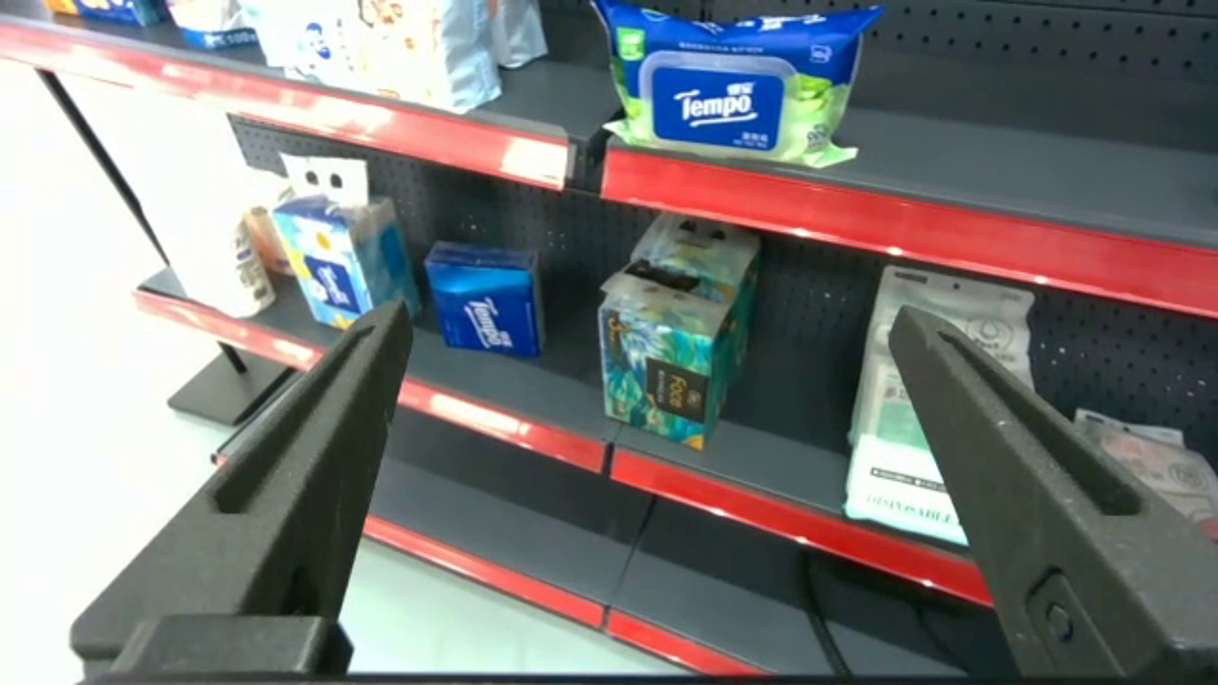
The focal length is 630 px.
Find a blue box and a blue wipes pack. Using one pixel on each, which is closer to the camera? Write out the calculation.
Blue box: pixel (484, 278), depth ≈ 79.9 cm
Blue wipes pack: pixel (733, 88), depth ≈ 43.7 cm
Compare the depths: 43.7 < 79.9
Closer to the camera: blue wipes pack
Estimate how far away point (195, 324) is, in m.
1.008
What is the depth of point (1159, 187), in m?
0.434
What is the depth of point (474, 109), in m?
0.542
